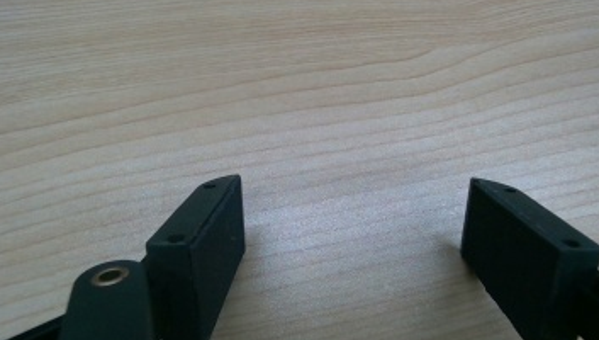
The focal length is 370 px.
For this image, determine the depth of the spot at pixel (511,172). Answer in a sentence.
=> Along the camera's viewing axis, the spot at pixel (511,172) is 12.1 centimetres out.
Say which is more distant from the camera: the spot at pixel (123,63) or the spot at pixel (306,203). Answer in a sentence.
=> Of the spot at pixel (123,63) and the spot at pixel (306,203), the more distant from the viewpoint is the spot at pixel (123,63).
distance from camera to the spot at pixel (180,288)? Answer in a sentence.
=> Looking through the camera, the spot at pixel (180,288) is about 6.7 centimetres away.
